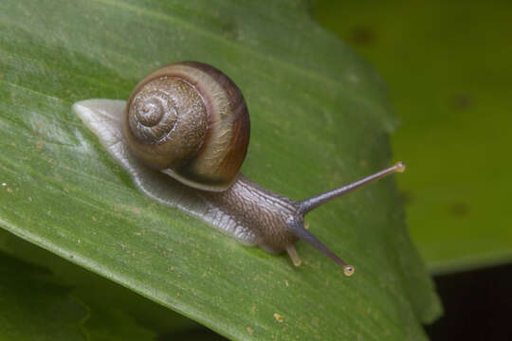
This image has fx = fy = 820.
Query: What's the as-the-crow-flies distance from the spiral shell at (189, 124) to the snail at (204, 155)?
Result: roughly 0.5 cm
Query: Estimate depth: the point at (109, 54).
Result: 11.9 cm or so.
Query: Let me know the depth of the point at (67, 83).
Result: Around 11.4 cm.
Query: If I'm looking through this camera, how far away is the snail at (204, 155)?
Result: 11.9 cm or so.
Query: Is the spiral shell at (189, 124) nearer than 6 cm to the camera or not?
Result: Nope
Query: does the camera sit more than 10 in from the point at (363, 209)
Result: Nope
